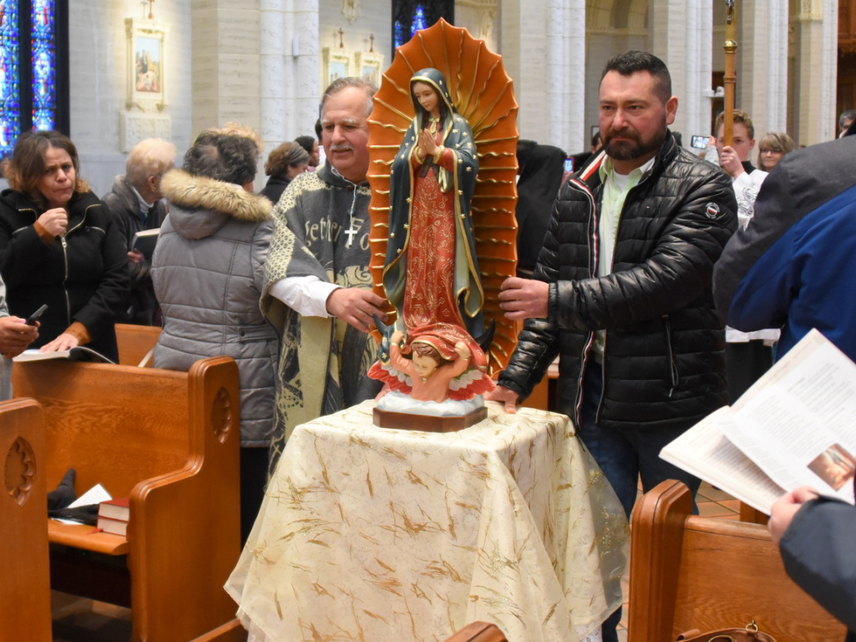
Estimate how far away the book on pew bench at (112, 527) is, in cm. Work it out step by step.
Opposite edges: (97, 523), (126, 529)
Physical size ~ 10.0 cm
Apparent size = sqrt((126 - 97)**2 + (529 - 523)**2) = 30 px
Focal length ~ 1010 px
Depth = focal length * physical size / apparent size = 1010 * 10.0 / 30 = 336.7 cm
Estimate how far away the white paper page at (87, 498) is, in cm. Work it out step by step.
Opposite edges: (61, 523), (107, 491)
Physical size ~ 19.8 cm
Apparent size = sqrt((107 - 61)**2 + (523 - 491)**2) = 56 px
Depth = focal length * physical size / apparent size = 1010 * 19.8 / 56 = 357.1 cm
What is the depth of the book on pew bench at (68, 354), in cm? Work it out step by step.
Opposite edges: (12, 360), (116, 363)
Physical size ~ 37.9 cm
Apparent size = sqrt((116 - 12)**2 + (363 - 360)**2) = 104 px
Depth = focal length * physical size / apparent size = 1010 * 37.9 / 104 = 368.1 cm
